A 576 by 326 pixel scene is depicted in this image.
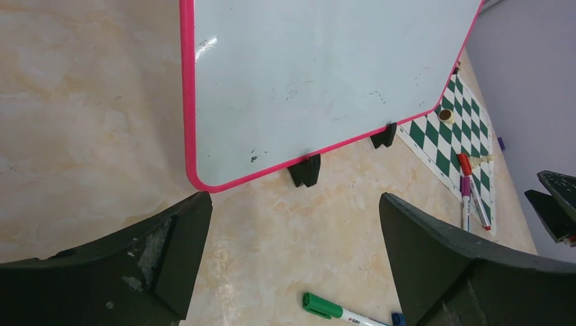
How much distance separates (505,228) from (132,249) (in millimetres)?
685

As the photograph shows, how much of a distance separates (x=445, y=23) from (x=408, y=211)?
32.5cm

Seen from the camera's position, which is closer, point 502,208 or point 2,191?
point 2,191

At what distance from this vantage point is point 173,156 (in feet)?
0.726

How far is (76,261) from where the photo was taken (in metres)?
0.061

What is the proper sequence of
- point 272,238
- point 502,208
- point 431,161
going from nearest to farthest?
1. point 272,238
2. point 431,161
3. point 502,208

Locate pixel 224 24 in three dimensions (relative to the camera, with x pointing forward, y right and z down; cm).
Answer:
(15.7, -3.7, -7.5)

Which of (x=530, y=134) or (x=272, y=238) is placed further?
(x=530, y=134)

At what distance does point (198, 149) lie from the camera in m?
0.184

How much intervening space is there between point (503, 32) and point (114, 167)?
914mm

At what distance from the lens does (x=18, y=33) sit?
0.184 metres

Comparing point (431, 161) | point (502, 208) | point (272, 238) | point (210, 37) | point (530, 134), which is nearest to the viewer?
point (210, 37)

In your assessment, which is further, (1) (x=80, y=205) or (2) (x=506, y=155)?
(2) (x=506, y=155)

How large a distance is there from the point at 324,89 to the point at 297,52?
4.8cm

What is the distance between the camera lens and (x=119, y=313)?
7.2 cm

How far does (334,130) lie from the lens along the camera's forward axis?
11.18 inches

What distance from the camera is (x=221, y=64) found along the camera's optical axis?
0.548 ft

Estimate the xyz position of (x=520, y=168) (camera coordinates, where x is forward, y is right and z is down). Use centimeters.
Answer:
(71.4, 56.0, 1.4)

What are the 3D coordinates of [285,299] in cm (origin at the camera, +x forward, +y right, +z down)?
(24.3, -0.6, 11.4)

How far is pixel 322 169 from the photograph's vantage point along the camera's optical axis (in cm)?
31.3

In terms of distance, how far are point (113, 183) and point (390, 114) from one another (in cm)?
29.6

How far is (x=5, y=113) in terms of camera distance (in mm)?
169

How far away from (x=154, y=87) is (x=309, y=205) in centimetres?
17.1
